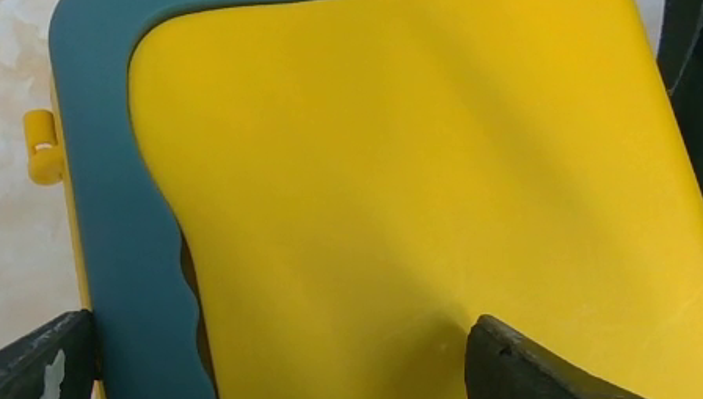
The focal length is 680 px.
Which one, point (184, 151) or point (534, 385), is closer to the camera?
point (534, 385)

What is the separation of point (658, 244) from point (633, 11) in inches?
2.47

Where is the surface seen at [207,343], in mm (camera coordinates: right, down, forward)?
(-30, 29, 135)

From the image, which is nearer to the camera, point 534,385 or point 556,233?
point 534,385

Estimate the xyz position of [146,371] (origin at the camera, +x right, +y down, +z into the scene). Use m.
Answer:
(-0.041, 0.035, 0.132)

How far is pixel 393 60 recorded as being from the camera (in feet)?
0.541

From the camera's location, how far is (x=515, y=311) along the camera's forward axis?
155 mm

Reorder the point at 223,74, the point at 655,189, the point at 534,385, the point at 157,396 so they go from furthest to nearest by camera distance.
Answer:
1. the point at 655,189
2. the point at 223,74
3. the point at 157,396
4. the point at 534,385

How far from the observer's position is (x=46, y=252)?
28.5cm

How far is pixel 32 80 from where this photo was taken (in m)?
0.305

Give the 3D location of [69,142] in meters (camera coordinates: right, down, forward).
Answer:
(-0.061, -0.012, 0.141)

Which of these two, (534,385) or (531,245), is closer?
(534,385)

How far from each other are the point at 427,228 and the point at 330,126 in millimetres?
32

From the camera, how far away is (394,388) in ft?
0.470

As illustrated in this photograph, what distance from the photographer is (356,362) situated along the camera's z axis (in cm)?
14.3

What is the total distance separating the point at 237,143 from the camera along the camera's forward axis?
0.149m

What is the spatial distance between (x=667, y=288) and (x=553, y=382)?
74 mm

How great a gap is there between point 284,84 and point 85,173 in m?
0.049

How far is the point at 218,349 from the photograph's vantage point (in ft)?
0.445

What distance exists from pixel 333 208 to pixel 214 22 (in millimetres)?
51

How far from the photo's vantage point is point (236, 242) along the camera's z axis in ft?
0.467

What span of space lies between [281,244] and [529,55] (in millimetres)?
79

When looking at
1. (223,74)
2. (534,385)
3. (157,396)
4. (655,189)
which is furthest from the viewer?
(655,189)
